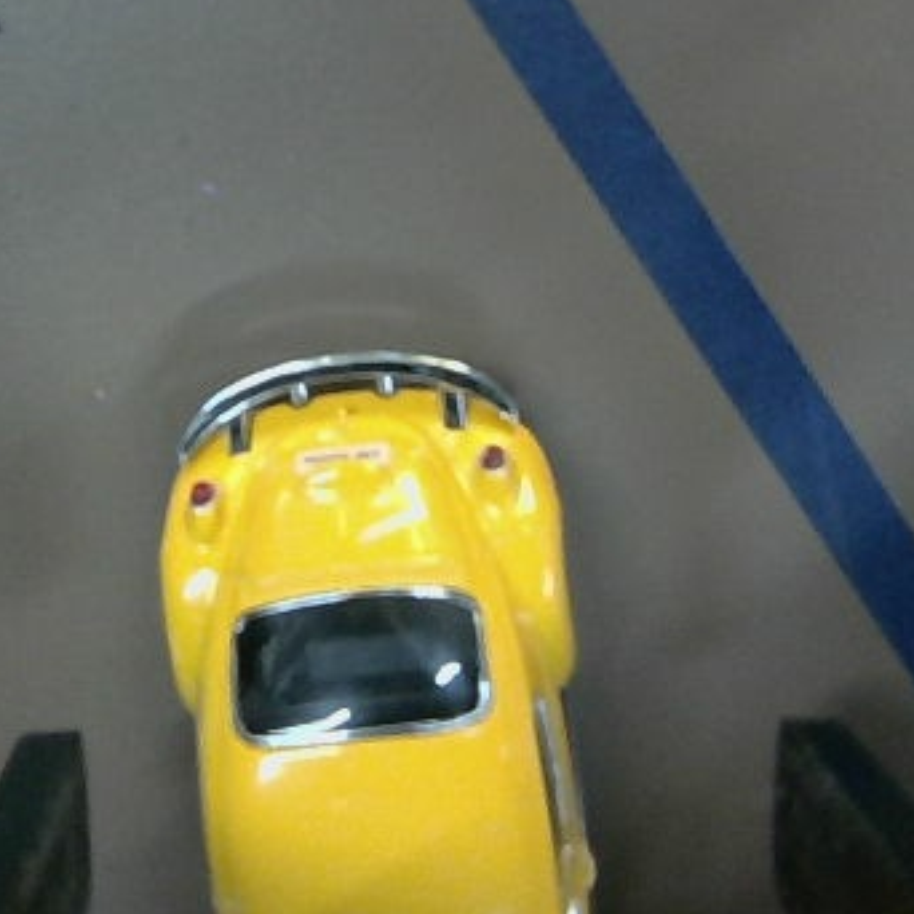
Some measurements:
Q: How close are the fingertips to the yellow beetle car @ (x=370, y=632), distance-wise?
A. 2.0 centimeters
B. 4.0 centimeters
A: B
